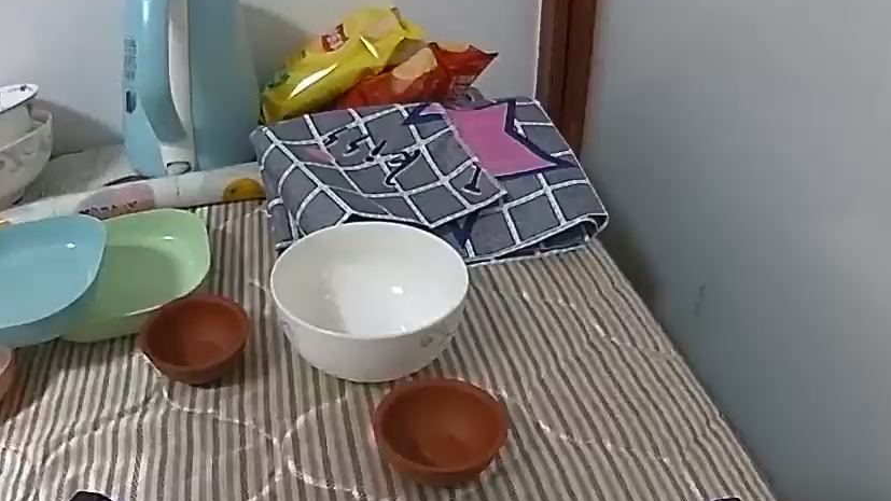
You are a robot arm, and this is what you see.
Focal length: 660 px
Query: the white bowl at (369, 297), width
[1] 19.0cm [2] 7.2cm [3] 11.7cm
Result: [3]
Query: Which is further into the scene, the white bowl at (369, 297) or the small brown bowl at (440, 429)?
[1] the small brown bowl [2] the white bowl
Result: [2]
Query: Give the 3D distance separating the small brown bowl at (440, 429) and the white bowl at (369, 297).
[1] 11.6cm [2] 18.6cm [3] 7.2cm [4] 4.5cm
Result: [1]
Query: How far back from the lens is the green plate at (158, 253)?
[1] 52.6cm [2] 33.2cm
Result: [1]
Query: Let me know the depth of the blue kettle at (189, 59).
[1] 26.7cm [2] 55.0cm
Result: [2]
